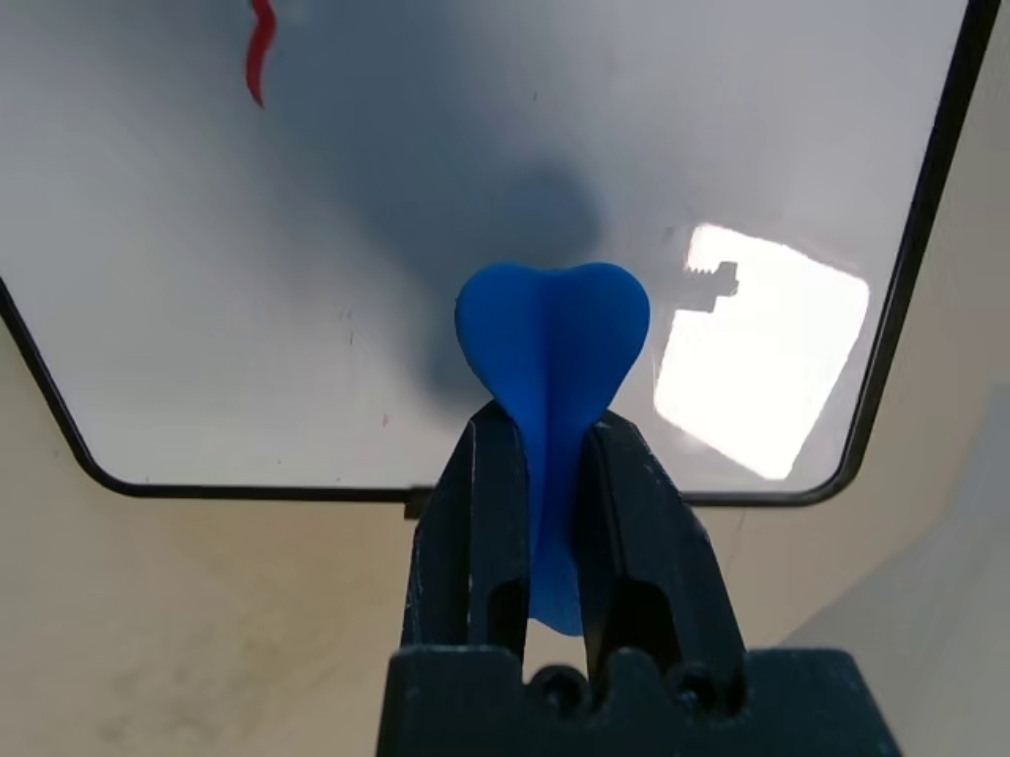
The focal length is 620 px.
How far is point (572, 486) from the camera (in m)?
0.107
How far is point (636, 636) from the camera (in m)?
0.082
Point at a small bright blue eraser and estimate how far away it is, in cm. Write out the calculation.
Pixel: (551, 355)
Edges: (553, 270), (553, 628)
Span in pixels = 628 - 270 = 358 px
True span ~ 6.6 cm
Depth = focal length * true span / span in pixels = 620 * 6.6 / 358 = 11.4 cm
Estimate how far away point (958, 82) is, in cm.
12.4
